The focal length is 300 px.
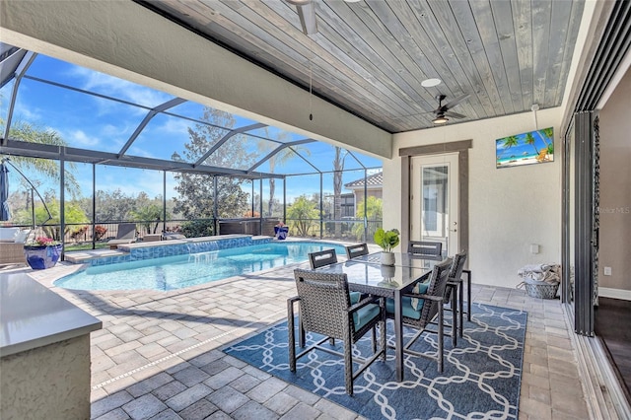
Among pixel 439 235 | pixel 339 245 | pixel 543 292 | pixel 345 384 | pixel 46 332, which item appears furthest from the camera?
pixel 339 245

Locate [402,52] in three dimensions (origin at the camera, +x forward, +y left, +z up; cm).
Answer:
(296, -85, 153)

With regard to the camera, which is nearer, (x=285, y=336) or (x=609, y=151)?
(x=285, y=336)

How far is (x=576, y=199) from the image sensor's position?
9.93 feet

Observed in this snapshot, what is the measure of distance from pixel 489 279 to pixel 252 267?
4911mm

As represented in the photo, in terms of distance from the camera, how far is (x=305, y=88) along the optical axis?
3.91 meters

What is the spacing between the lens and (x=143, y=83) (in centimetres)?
245

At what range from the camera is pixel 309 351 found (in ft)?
8.63

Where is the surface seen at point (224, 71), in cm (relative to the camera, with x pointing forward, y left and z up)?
(293, 88, 134)

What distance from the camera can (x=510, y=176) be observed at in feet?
16.3

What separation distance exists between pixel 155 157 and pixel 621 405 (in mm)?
10128

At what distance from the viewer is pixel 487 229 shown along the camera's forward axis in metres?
5.17

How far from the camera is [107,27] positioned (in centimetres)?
210

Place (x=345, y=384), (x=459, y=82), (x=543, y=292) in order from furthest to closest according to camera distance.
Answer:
(x=543, y=292) > (x=459, y=82) > (x=345, y=384)

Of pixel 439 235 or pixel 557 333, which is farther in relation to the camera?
pixel 439 235

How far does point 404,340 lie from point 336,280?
1.42m

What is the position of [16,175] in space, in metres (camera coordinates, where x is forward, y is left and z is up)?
(8.61, 8.50, 0.99)

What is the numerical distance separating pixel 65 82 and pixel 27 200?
6.15 m

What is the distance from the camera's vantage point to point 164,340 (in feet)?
9.84

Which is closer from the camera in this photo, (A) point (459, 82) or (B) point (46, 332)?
(B) point (46, 332)

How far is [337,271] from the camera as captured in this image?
9.59 ft

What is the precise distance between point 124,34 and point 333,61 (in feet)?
6.07

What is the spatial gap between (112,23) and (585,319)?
15.8 feet
